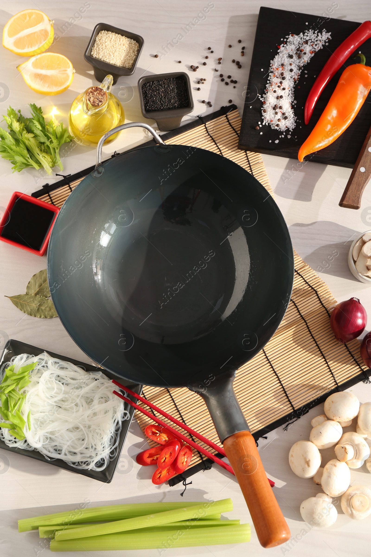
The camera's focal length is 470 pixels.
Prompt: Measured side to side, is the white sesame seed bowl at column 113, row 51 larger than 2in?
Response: Yes.

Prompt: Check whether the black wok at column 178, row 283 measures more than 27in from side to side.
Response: No.

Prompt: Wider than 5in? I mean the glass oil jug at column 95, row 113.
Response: No.

